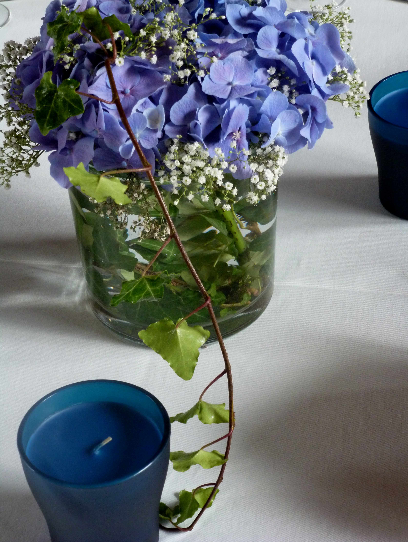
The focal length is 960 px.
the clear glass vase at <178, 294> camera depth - 734 millimeters
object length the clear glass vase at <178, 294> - 146 millimeters
